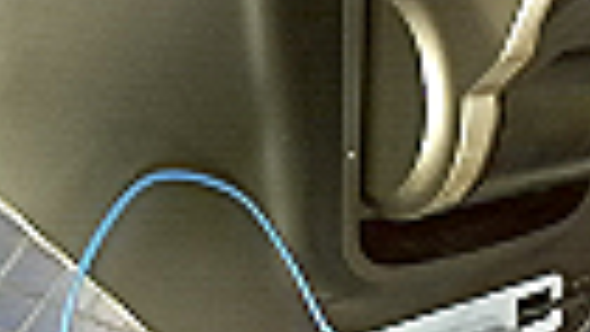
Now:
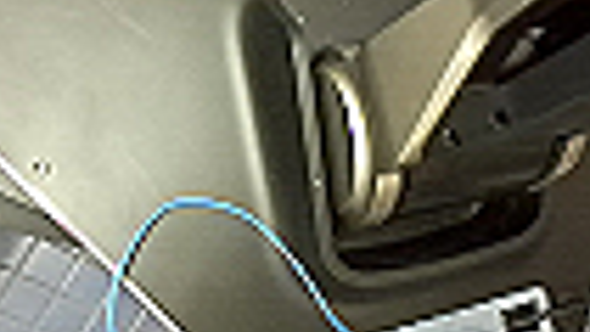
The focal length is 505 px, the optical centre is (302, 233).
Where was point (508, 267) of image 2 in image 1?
[529, 254]
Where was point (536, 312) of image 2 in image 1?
[548, 300]
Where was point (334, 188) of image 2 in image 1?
[369, 166]
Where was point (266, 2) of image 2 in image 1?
out of view
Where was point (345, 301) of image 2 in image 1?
[356, 294]
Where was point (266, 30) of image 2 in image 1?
out of view
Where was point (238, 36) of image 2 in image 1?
out of view
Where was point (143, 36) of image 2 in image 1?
out of view
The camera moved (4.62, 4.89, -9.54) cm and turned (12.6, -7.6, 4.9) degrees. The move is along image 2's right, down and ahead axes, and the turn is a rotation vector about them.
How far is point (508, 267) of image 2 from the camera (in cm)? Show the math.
Match in image 1: (529, 254)
Lens distortion: small
Without the rotation = (529, 254) rotated by (-12.6, 7.6, -4.9) degrees = (630, 349)
Parallax in x = 630 - 508 = 122 px
Pixels from centre = 630 - 302 = 328 px
Depth = (focal length × move right - pixels from centre × move ahead) / parallax = (505 × 4.62 - 328 × (-9.54)) / 122 = (2333.1 - (-3129.12)) / 122 = 5462.22 / 122 = 44.8 cm
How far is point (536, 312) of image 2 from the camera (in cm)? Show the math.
Match in image 1: (548, 300)
Lens distortion: small
Without the rotation = (548, 300) rotated by (-12.6, 7.6, -4.9) degrees = (665, 401)
Parallax in x = 665 - 536 = 129 px
Pixels from centre = 665 - 302 = 363 px
Depth = (focal length × move right - pixels from centre × move ahead) / parallax = (505 × 4.62 - 363 × (-9.54)) / 129 = (2333.1 - (-3463.02)) / 129 = 5796.12 / 129 = 44.9 cm
